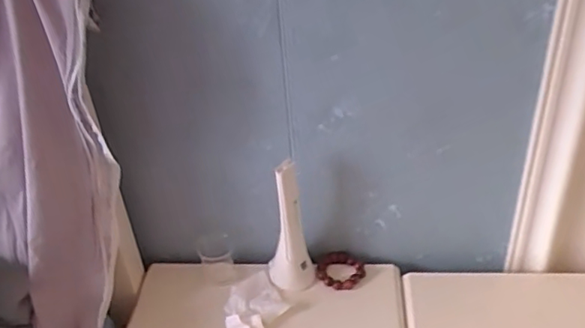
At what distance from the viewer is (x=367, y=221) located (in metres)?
1.147

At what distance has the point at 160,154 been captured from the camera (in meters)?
1.125

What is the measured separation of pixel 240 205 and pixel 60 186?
1.043 feet

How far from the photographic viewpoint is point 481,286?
111.0 centimetres

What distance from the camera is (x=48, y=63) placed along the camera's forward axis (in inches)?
33.30

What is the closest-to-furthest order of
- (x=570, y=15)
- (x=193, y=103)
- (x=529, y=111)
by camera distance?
(x=570, y=15) → (x=529, y=111) → (x=193, y=103)

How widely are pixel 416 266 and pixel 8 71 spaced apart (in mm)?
814

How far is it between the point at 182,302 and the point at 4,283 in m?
0.316

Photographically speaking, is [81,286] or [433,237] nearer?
[81,286]

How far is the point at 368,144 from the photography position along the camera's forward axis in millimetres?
1038

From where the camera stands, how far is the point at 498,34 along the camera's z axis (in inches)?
35.48

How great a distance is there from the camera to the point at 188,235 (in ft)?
3.792

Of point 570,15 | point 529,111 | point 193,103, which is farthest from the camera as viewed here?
point 193,103

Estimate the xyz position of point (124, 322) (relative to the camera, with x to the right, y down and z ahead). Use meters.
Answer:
(-0.335, 0.316, 1.176)

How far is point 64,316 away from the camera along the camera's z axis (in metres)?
1.040

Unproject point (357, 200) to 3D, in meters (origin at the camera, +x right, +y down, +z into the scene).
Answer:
(0.123, 0.069, 1.117)

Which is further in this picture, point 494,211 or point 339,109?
point 494,211

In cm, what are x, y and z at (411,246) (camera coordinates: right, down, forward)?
(23.5, 16.4, 116.8)

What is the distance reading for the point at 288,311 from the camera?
1.079 m

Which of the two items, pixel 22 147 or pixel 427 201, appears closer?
pixel 22 147

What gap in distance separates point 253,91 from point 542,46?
46.9 centimetres

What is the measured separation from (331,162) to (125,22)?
1.528 feet

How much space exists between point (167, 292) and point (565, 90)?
2.650 feet
